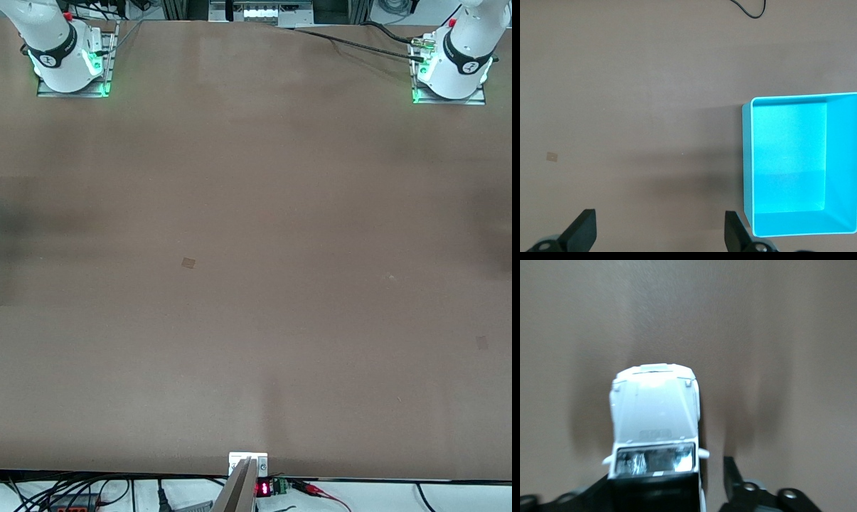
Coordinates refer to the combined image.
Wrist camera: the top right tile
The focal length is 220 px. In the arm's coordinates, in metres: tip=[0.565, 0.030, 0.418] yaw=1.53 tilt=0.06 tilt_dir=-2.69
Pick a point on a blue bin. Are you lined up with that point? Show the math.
Blue bin: at (747, 170)
Where the gripper would land: (675, 148)
Gap right in the image ≈ 0.179 m
Gap up in the image ≈ -0.053 m
Image right, in the arm's axes = (cos(yaw), sin(yaw)) = (cos(1.53), sin(1.53)) = (0.041, 0.999)
Image up, in the arm's axes = (-sin(yaw), cos(yaw)) = (-0.999, 0.041)
Move = gap right × image right + gap up × image up = 0.179 × (0.041, 0.999) + (-0.053) × (-0.999, 0.041) = (0.060, 0.177) m
New position = tip + move = (0.565, 0.030) + (0.060, 0.177) = (0.625, 0.207) m
Length of the move = √(0.060² + 0.177²) = 0.187 m
Lined up (within 0.02 m)? 0.187 ≥ 0.02, so no
